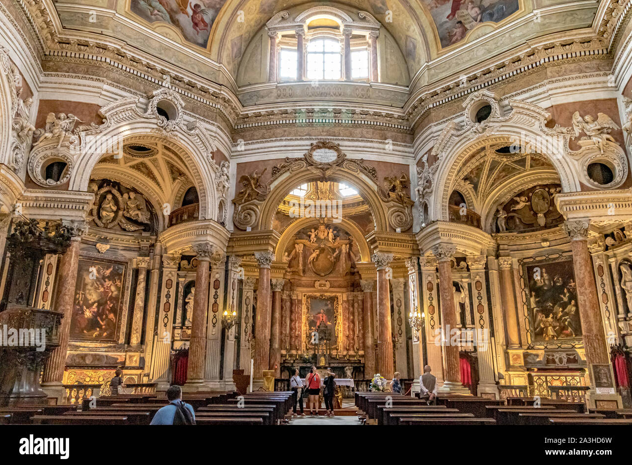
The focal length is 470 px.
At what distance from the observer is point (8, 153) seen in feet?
39.1

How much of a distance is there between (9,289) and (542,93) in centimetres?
1623

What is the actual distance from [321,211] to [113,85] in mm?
12503

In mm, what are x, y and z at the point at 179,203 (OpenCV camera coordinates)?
(-5368, -1146, 18448)

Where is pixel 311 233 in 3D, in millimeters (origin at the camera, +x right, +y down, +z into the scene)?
(-228, 53, 25672)

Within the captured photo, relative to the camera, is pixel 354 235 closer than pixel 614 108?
No

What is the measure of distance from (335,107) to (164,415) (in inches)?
604

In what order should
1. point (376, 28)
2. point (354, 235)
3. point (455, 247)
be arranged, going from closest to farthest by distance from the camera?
point (455, 247)
point (376, 28)
point (354, 235)

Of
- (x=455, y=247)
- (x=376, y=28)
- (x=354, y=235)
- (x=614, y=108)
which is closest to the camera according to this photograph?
(x=614, y=108)

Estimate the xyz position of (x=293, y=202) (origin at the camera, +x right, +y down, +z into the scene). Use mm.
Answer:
(-1210, -1563, 24750)

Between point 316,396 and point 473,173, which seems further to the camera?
point 473,173

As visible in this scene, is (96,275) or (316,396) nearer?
(316,396)

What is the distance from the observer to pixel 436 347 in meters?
16.3

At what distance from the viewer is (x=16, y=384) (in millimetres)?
10827

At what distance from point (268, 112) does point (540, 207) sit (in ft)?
37.2

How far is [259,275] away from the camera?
58.6 ft

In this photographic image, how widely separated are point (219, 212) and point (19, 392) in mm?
8377

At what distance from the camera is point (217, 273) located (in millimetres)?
17214

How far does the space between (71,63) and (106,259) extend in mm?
7295

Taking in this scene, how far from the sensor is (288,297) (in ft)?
83.4

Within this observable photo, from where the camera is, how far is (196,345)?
1553 cm

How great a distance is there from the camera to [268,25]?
790 inches

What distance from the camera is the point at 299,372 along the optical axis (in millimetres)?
22996
